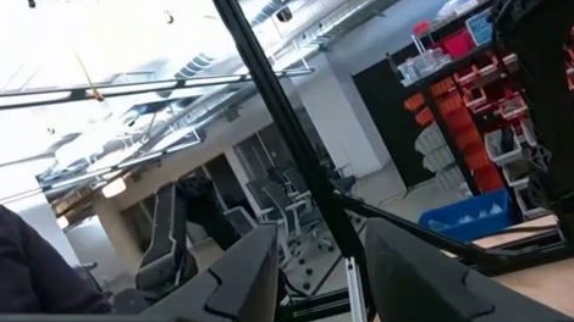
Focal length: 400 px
In the comparison between the point at (198, 109) and the point at (484, 156), the closer to the camera is the point at (484, 156).
Given the point at (114, 210) and the point at (573, 131), the farther one from the lens is the point at (114, 210).
Between the point at (82, 226) and the point at (198, 109), the distance is 2.25 m.
Relative to the camera, the point at (82, 226) sits at a depth of 5.29 m.
The photo places the point at (348, 12) at a depth of 5.25 m.
